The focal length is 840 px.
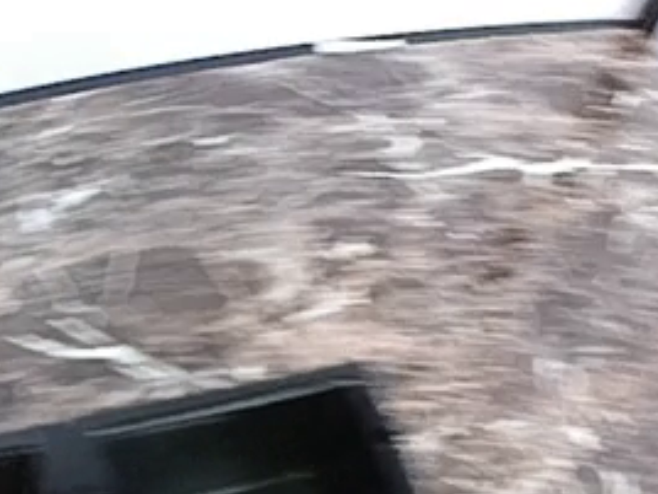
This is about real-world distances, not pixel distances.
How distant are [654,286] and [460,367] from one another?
175mm

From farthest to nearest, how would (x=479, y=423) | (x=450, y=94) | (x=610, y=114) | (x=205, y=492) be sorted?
(x=610, y=114)
(x=450, y=94)
(x=479, y=423)
(x=205, y=492)

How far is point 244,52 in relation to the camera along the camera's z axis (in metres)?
0.609

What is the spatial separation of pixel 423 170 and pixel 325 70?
109 mm

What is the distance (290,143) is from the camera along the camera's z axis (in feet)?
1.719

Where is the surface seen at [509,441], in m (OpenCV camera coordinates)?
(0.094, 0.097, 0.419)

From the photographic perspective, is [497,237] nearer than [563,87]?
Yes

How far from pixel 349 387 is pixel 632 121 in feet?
1.464

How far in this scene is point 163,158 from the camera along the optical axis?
488 mm

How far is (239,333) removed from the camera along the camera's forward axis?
41.8 centimetres

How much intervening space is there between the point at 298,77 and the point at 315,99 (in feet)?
0.079

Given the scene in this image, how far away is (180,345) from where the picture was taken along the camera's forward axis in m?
0.404

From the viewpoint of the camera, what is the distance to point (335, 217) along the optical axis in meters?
0.491

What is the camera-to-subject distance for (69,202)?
446mm

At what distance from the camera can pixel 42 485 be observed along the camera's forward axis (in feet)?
0.855

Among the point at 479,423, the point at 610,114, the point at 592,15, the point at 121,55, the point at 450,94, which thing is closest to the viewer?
the point at 479,423

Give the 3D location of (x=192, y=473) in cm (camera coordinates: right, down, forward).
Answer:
(-5.4, 9.1, 32.8)

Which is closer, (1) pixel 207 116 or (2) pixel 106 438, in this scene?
(2) pixel 106 438

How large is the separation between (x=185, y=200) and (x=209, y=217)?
0.018 m

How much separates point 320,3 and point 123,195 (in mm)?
241

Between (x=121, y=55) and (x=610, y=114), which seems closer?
(x=121, y=55)

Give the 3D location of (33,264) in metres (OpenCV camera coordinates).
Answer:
(-0.151, 0.007, 0.413)

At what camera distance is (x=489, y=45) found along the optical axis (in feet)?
2.213
